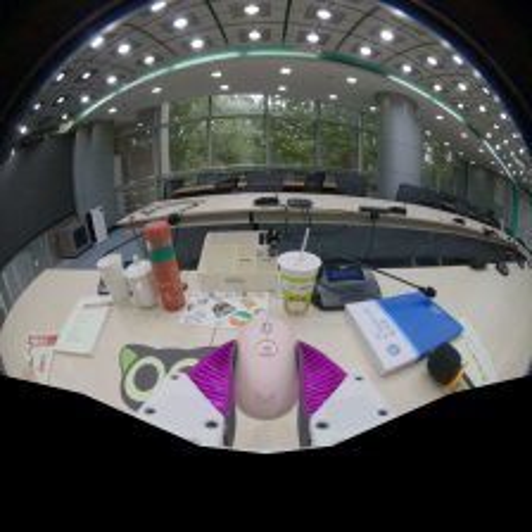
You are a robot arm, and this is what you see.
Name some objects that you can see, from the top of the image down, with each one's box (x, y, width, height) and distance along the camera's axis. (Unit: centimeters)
- red thermos bottle: [142, 221, 43, 90], 42.3 cm
- beige storage box: [197, 230, 81, 62], 58.2 cm
- white cup: [278, 252, 43, 64], 40.5 cm
- white cup: [97, 254, 31, 52], 42.8 cm
- white cup: [126, 254, 33, 55], 44.1 cm
- black conference microphone: [356, 261, 81, 38], 42.8 cm
- colorful sticker sheet: [180, 290, 88, 38], 49.3 cm
- blue and white book: [344, 292, 119, 83], 36.2 cm

